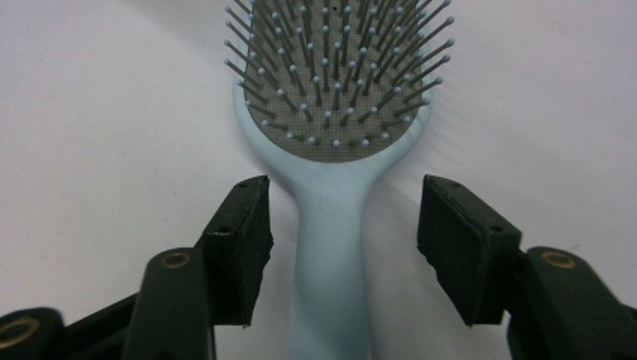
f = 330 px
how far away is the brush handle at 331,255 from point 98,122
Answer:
Around 4.5 in, point to point.
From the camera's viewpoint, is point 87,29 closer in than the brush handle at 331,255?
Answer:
no
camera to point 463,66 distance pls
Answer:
Its depth is about 5.3 in.
